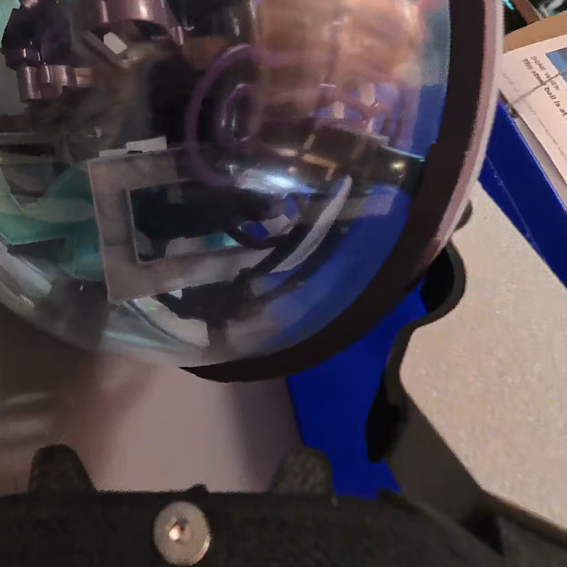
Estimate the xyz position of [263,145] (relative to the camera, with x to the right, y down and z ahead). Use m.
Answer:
(-0.004, -0.027, 0.090)

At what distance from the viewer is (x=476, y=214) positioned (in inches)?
4.45

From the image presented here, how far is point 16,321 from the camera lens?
0.164m

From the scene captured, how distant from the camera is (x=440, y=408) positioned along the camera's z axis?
76mm

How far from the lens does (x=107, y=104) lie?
0.086m

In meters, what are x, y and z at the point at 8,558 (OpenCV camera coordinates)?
(-0.027, 0.027, 0.049)

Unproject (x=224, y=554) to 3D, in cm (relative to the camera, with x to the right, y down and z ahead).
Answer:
(-0.7, 2.6, 5.4)

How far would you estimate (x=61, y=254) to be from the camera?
0.099m

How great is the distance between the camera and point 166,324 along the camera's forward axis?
0.107 m

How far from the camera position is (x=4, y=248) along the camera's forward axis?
0.324ft

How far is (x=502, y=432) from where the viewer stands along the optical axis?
2.95 inches

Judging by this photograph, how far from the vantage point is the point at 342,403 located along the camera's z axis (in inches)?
9.07
